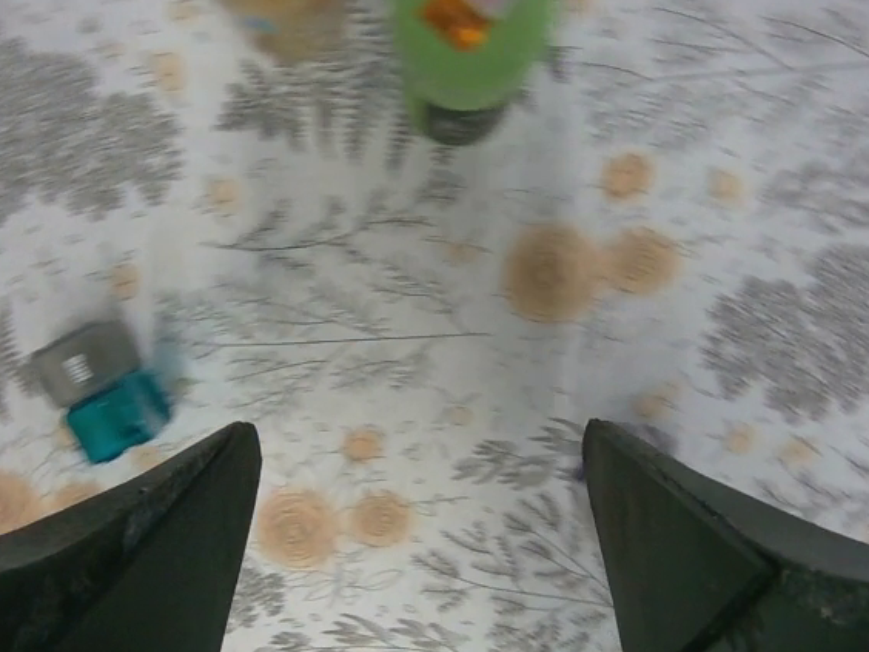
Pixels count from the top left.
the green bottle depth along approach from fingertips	113 mm
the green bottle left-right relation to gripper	Right
